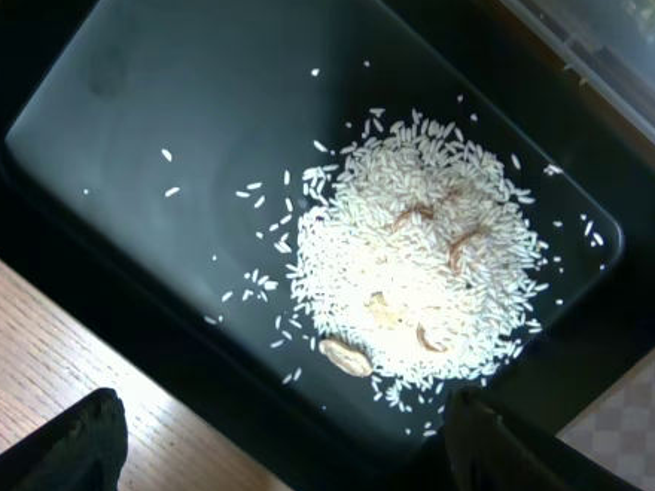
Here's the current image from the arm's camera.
Prompt: Estimate the real-world distance between the spot at pixel (478,66) and the spot at pixel (399,37). (Unit: cm) Format: JSON
Response: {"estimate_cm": 3.5}

Prompt: Estimate how far from the lens the spot at pixel (192,298) is. (Unit: cm) Format: JSON
Response: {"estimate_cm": 22.5}

Prompt: Judging from the image, how far is the spot at pixel (468,220) from the spot at pixel (192,298) in cm? Format: JSON
Response: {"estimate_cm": 13.0}

Prompt: In this picture, how far from the camera is the spot at pixel (468,220) in cm? Format: JSON
Response: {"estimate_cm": 21.6}

